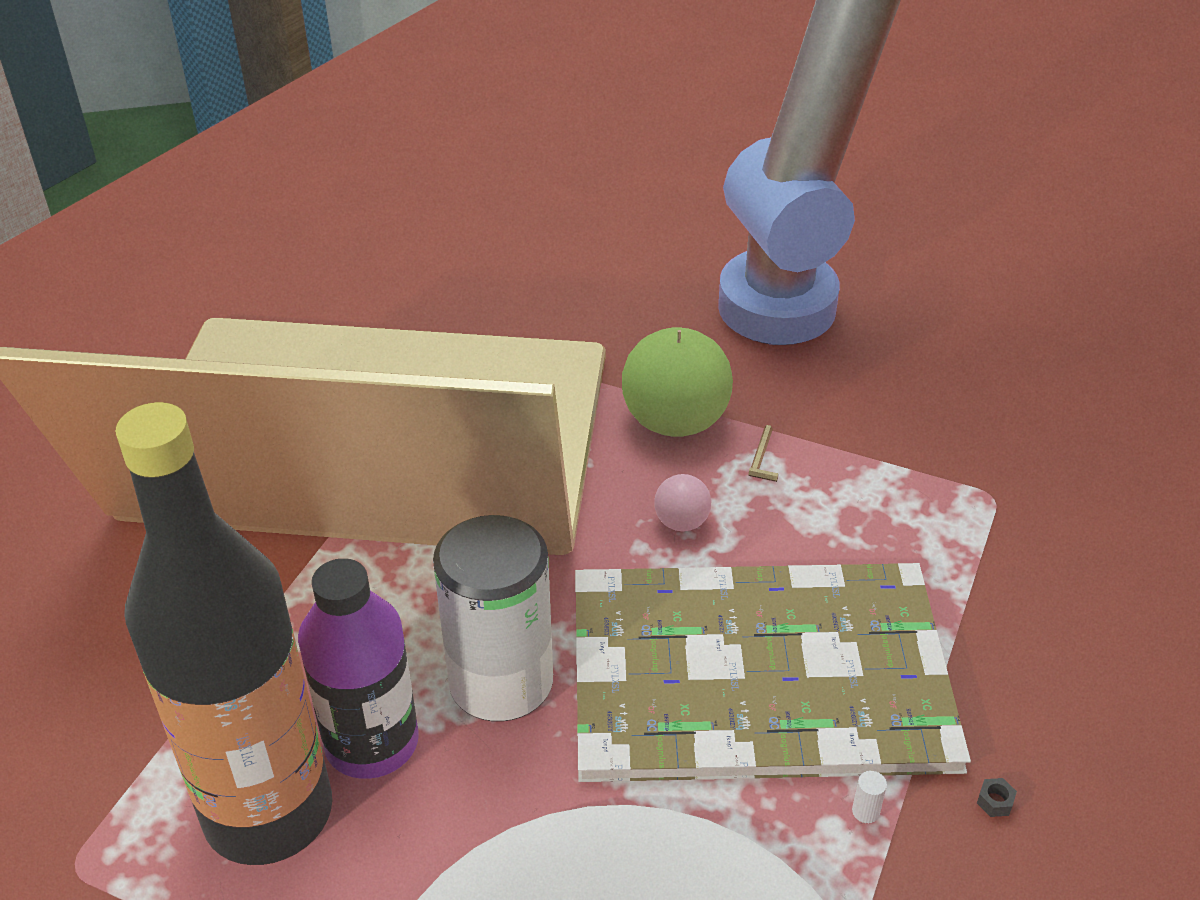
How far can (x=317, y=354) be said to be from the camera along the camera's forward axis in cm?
109.5

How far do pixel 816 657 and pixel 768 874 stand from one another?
15.8 cm

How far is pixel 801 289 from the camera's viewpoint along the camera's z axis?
1.109 m

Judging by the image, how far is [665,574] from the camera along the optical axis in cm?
92.2

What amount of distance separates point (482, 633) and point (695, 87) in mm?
825

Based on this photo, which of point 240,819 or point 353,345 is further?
point 353,345

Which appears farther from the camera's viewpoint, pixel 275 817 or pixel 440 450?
pixel 440 450

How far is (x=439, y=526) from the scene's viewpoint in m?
0.931

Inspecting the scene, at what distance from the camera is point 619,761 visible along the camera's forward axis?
814 mm

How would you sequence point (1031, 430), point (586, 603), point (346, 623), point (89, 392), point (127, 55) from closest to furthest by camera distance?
point (346, 623) < point (89, 392) < point (586, 603) < point (1031, 430) < point (127, 55)

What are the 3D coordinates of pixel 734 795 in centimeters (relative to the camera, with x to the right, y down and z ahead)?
(7.9, 20.4, 81.2)

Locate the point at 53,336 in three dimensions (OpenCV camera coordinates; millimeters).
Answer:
(-450, -93, 1134)

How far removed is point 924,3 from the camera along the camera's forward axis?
157.8 centimetres

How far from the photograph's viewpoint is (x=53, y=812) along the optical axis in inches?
31.72

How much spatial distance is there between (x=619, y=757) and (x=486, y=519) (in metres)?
0.162

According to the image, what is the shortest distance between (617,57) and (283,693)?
0.971 metres

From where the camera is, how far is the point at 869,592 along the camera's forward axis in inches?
35.81
